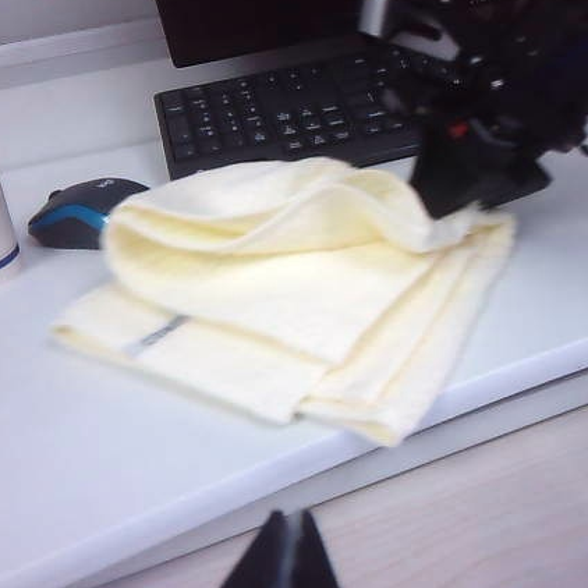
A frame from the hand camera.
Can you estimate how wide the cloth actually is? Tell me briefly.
Measured across, the cloth comes to 186 millimeters.
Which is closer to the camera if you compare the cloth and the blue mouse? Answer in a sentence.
Of the cloth and the blue mouse, nearest the camera position is the cloth.
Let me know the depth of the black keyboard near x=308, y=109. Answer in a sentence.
The range from the camera to the black keyboard near x=308, y=109 is 527 millimeters.
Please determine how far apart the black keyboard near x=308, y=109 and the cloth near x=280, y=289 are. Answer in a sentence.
The vector from the black keyboard near x=308, y=109 to the cloth near x=280, y=289 has a length of 250 millimeters.
